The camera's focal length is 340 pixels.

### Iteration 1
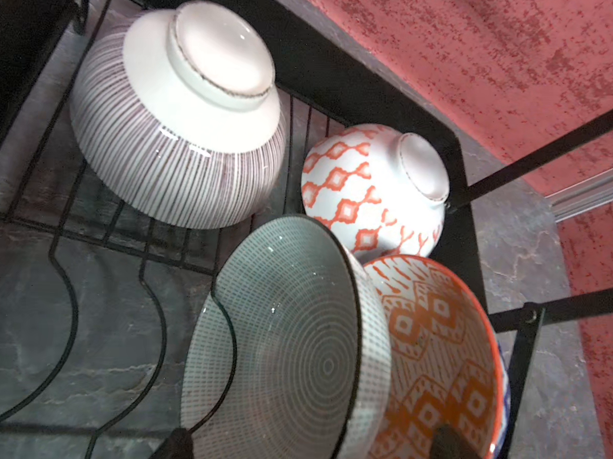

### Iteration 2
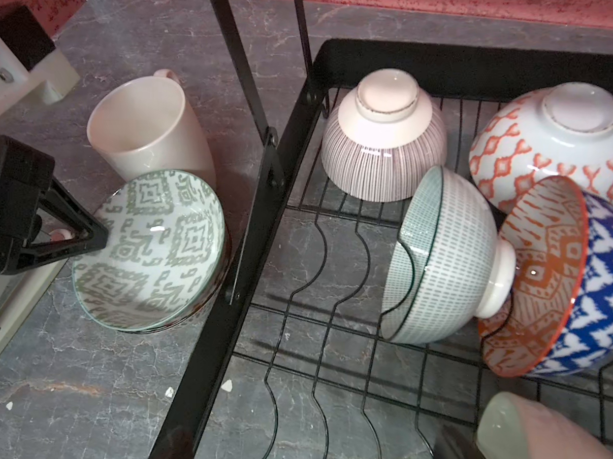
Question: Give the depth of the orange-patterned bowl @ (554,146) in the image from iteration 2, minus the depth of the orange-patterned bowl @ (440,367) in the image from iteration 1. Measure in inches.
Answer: 1.8 inches

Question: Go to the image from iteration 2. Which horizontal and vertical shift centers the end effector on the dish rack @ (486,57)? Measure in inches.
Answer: Right 6.3 inches and up 3.8 inches

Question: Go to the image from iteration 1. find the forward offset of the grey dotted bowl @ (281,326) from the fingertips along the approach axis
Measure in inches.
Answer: 2.9 inches

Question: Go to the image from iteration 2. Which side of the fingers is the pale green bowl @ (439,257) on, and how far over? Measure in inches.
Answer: Right 2.7 inches

